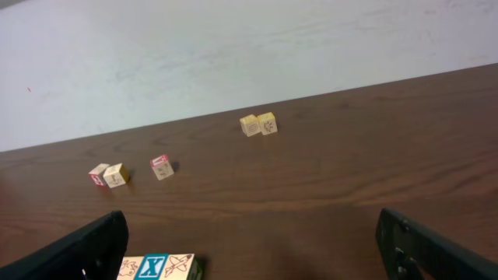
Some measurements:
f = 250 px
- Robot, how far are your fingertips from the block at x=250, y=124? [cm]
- 39.5 centimetres.
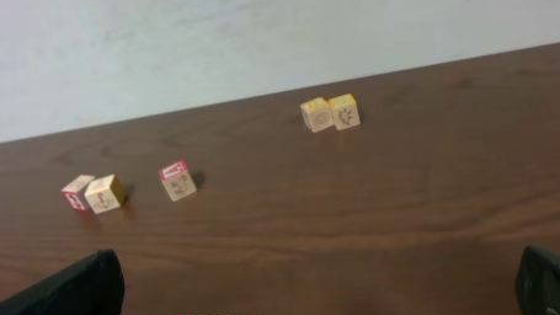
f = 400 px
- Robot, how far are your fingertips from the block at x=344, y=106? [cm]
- 38.9 centimetres.
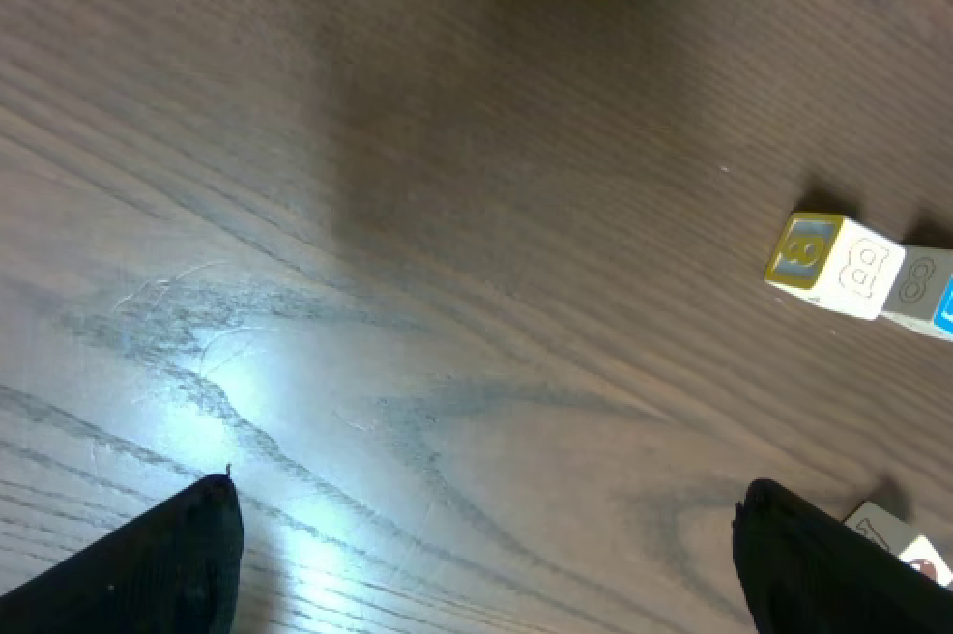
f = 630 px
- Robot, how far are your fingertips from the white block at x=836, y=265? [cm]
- 18.3 centimetres.
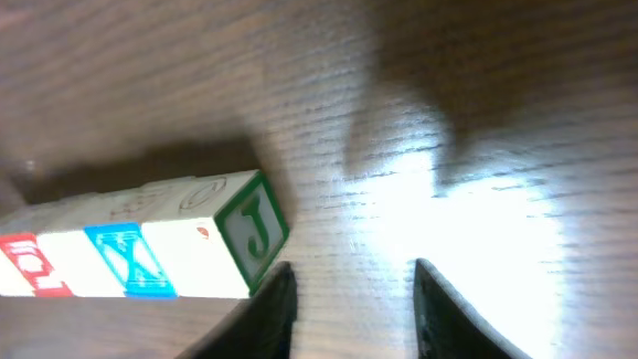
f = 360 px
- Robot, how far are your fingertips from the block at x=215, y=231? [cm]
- 4.0 centimetres.
